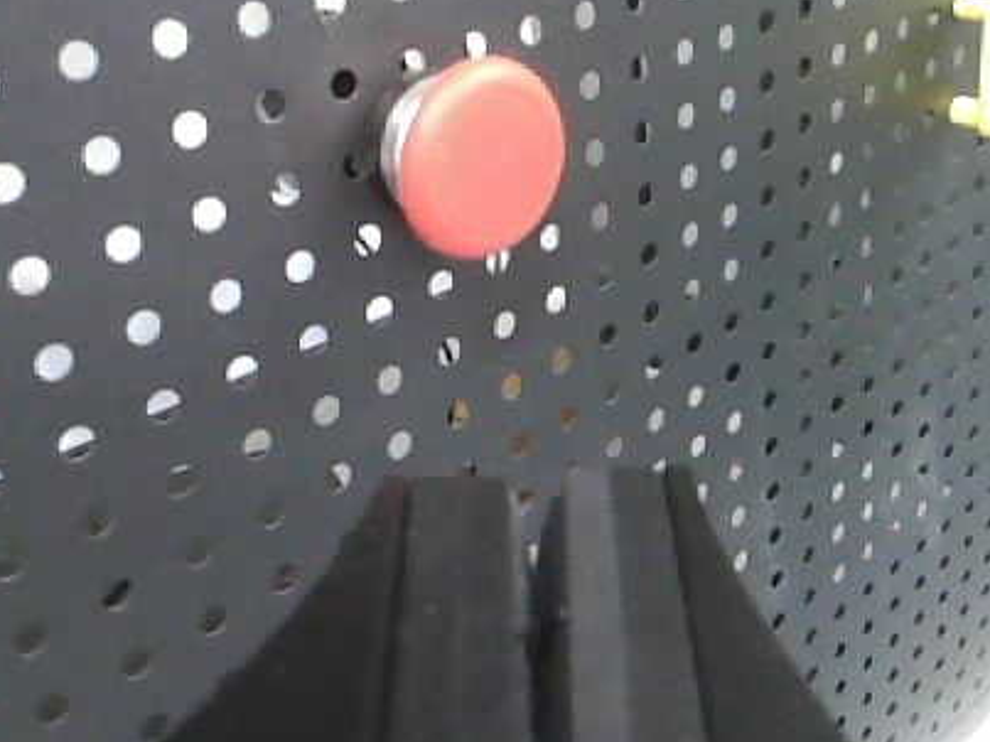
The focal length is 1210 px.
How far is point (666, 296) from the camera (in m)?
0.311
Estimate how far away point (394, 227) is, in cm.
24.7
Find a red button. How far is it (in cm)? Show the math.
Location: (480, 153)
Edge pixels: (435, 75), (522, 240)
Apparent size = √((522 − 435)² + (240 − 75)²) = 187 px
Real size ≈ 3.7 cm
Depth = focal length × real size ÷ apparent size = 1210 × 3.7 ÷ 187 = 23.9 cm
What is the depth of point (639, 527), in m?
0.099
